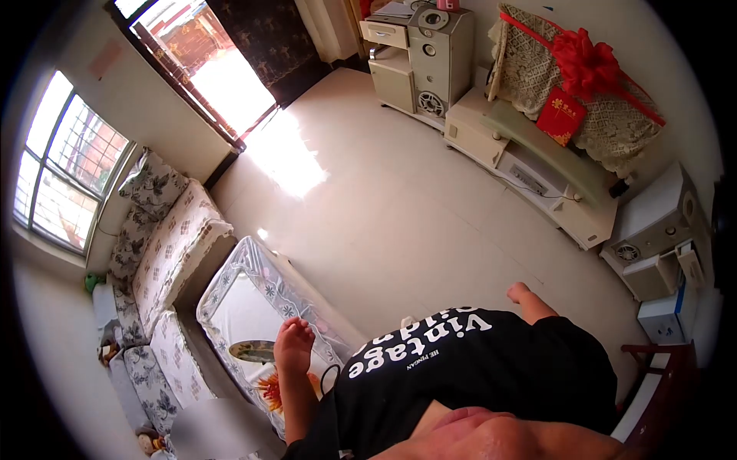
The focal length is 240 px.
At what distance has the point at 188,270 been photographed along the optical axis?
1.31 m

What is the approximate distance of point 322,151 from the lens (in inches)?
74.33

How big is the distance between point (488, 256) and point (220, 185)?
7.504 ft

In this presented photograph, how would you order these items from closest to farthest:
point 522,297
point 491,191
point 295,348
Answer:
point 295,348 → point 522,297 → point 491,191

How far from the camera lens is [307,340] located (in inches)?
16.72

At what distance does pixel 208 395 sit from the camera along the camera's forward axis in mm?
907

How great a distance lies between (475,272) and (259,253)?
119.7 centimetres

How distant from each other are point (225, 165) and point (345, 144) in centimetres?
116.6

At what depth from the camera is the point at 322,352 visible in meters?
0.92

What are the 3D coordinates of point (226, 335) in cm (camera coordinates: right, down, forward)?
(-79.3, 55.9, 103.3)

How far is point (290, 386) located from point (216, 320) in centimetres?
103.3

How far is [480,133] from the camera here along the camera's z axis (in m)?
1.19

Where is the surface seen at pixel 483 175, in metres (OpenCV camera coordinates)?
(0.750, -0.397, 1.410)

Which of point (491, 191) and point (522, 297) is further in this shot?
point (491, 191)

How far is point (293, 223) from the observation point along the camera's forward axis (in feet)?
5.39

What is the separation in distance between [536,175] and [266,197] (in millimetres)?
1863

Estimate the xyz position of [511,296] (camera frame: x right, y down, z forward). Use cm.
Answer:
(40.2, 17.7, 56.9)

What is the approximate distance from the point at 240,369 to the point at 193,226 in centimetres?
101.8

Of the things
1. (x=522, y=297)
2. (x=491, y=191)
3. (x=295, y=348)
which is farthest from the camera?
(x=491, y=191)

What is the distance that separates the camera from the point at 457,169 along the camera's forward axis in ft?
4.87

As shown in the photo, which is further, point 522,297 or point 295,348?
point 522,297

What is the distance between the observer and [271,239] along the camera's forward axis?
5.347 ft
